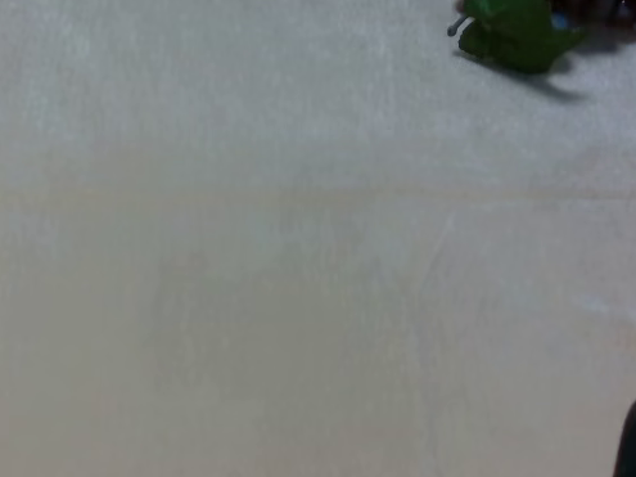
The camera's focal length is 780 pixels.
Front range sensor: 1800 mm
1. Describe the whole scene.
Most of the view is a plain grey-beige surface with a faint line running across it. A green, leaf-like object sits near the top right with something dark reddish beside it, and a black shape pokes in at the lower right edge.
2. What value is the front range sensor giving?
The front range sensor reads 1800 mm.
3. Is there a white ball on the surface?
No, there isn't one.
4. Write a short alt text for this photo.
A mostly bare, pale surface with a green object partly in view at the top right.
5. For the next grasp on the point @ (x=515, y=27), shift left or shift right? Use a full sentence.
The side of the gripper that the point @ (x=515, y=27) is on is the right.
